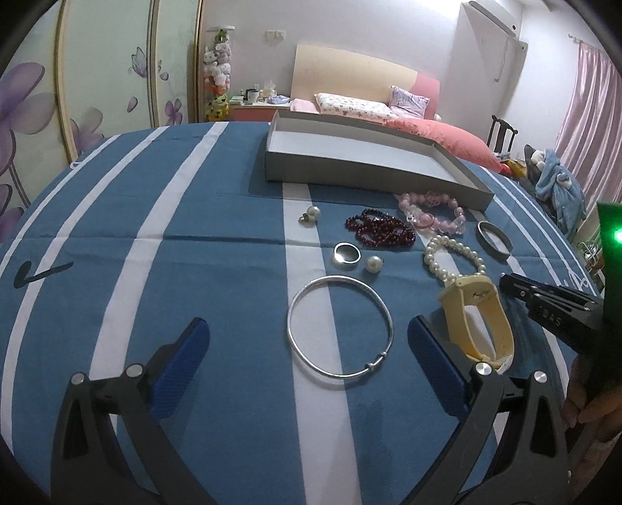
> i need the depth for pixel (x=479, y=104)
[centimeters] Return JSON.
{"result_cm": 191.5}
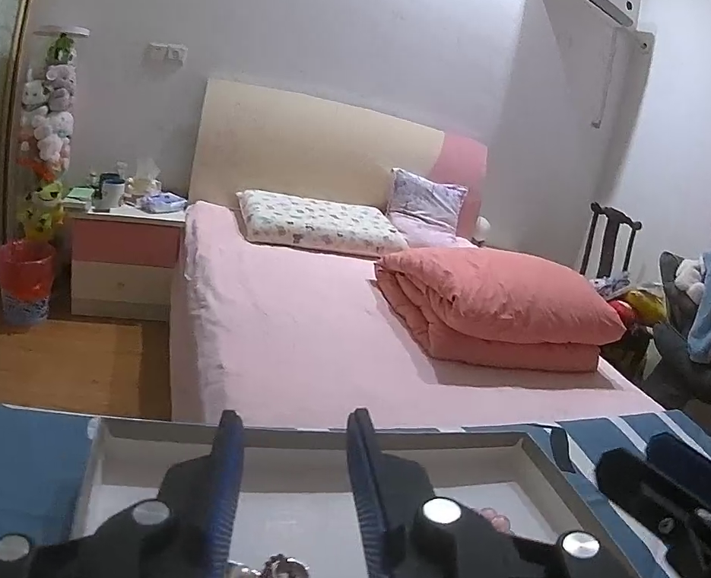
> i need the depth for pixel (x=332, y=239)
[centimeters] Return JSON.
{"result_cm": 180.2}
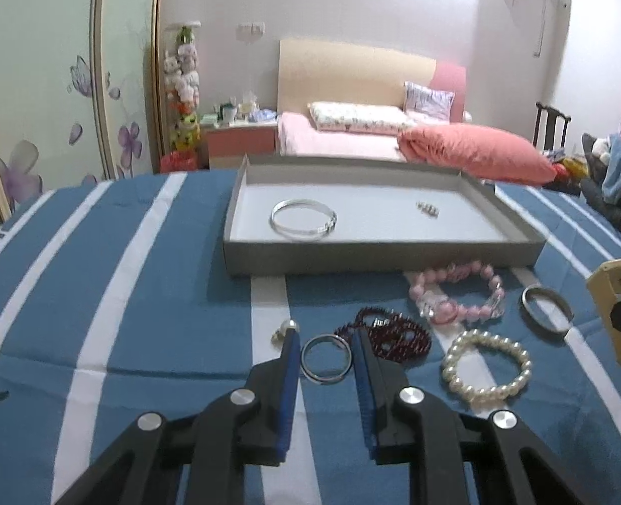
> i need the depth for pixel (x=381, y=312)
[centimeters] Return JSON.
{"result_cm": 22.6}
